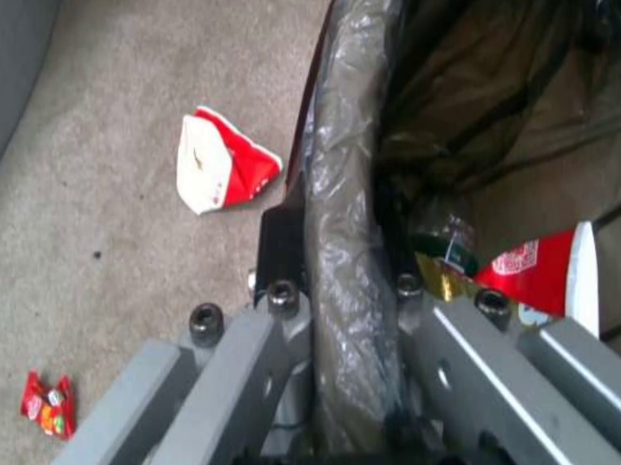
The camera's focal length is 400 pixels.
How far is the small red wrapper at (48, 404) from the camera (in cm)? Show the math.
Actual size ≈ 6.4 cm
Edge pixels: (21, 400), (76, 410)
Apparent size = √((76 − 21)² + (410 − 400)²) = 56 px
Distance from the camera = focal length × actual size / apparent size = 400 × 6.4 / 56 = 45.7 cm
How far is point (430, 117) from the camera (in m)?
0.208
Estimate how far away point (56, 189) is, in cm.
57.5
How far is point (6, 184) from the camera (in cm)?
58.9
